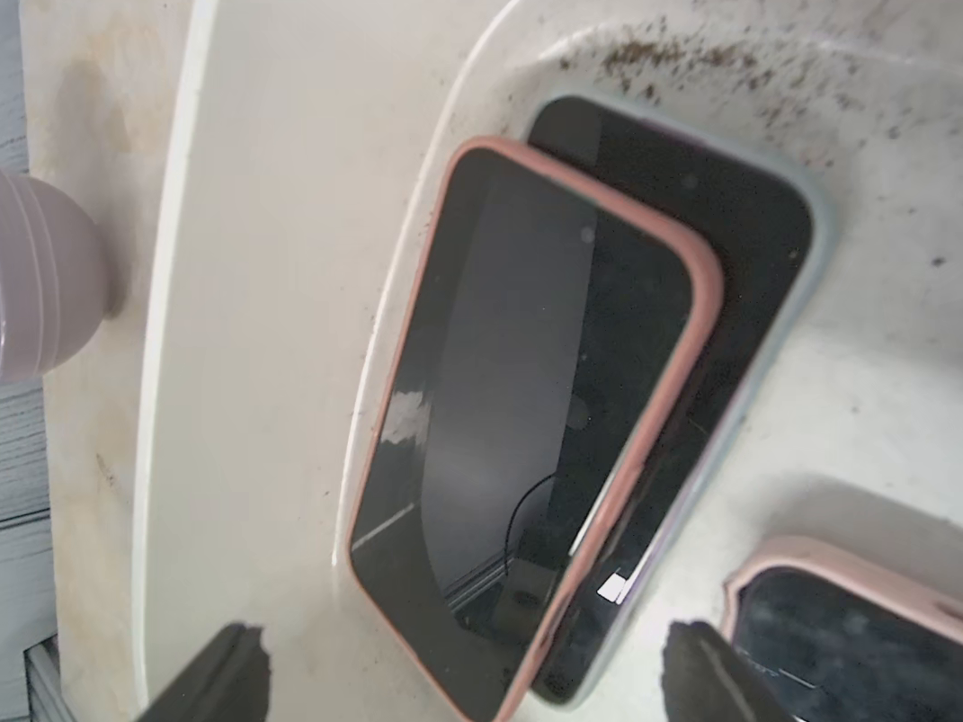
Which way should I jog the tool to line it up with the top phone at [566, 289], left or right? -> right
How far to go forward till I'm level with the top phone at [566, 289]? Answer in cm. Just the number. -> 6.5
